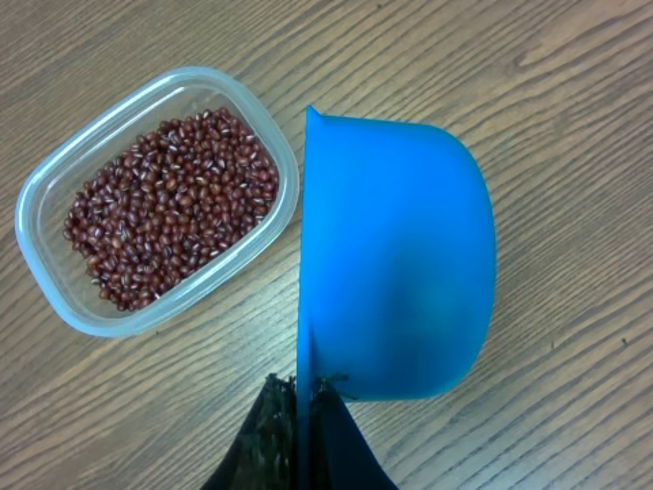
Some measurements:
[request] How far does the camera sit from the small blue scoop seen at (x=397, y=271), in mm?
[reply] Approx. 95 mm
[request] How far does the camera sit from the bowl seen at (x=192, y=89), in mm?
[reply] Approx. 262 mm
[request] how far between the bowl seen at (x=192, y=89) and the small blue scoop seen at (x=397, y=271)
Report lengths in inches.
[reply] Approx. 8.4 in
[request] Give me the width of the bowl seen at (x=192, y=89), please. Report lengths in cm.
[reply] Approx. 16.1 cm
